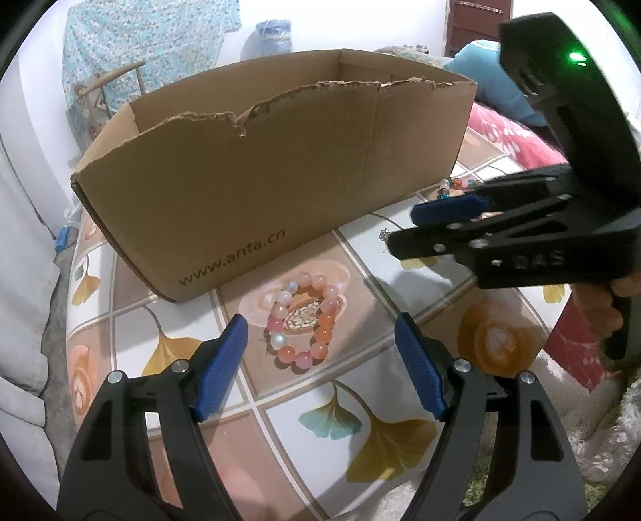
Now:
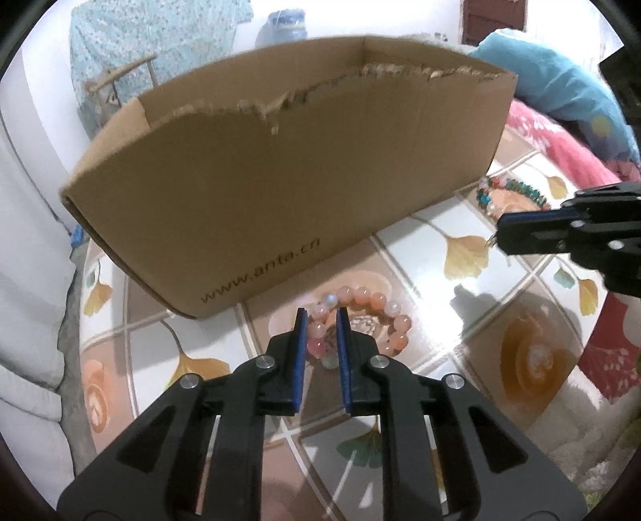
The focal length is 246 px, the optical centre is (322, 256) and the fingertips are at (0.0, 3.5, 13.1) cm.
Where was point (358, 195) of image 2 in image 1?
[319, 190]
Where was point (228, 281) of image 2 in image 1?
[205, 266]
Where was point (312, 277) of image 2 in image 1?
[279, 265]
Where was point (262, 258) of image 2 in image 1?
[233, 247]
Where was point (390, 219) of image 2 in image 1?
[352, 216]
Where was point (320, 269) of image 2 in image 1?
[287, 258]
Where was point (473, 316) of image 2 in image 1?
[427, 302]
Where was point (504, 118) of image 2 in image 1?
[465, 123]
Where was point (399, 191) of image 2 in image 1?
[358, 189]
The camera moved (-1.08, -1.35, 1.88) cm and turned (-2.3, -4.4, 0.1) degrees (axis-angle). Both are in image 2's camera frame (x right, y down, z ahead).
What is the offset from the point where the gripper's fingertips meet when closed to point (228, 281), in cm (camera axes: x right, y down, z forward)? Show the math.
Match in image 1: (205, 266)
Lens distortion: small
Without the rotation = (205, 266) rotated by (2.3, 4.4, -0.1) degrees = (227, 256)
Disparity in y = 256 - 281 = -25 px
Pixels from centre = 256 - 256 = 0 px
Depth = (focal length × move down - pixels from centre × move ahead) / disparity = (246 × (-1.35) - 0 × 1.88) / (-25) = (-332.1 - 0) / (-25) = -332.1 / (-25) = 13.3 cm
Right of the camera ≈ -5.3 cm
Down from the camera ≈ 1.5 cm
From the fingertips = (right, down, depth) - fingertips = (-5.3, 1.5, 13.3) - (0.0, 3.5, 13.1) = (-5.3, -2.0, 0.2) cm
Between the fingers? no
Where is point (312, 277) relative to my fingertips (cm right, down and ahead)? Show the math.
Match in image 1: (279, 265)
Lens distortion: small
Without the rotation = (279, 265) rotated by (2.3, 4.4, -0.1) degrees = (298, 255)
Disparity in y = 255 - 277 = -22 px
Pixels from centre = 255 - 256 = -1 px
Depth = (focal length × move down - pixels from centre × move ahead) / disparity = (246 × (-1.35) - (-1) × 1.88) / (-22) = (-332.1 - (-1.88)) / (-22) = -330.22 / (-22) = 15.0 cm
Right of the camera = (x - centre x) × depth / focal length = (312 - 322) × 15.0 / 246 = -0.6 cm
Down from the camera = (y - centre y) × depth / focal length = (277 - 256) × 15.0 / 246 = 1.3 cm
From the fingertips = (right, down, depth) - fingertips = (-0.6, 1.3, 15.0) - (0.0, 3.5, 13.1) = (-0.6, -2.2, 1.9) cm
Between the fingers? no
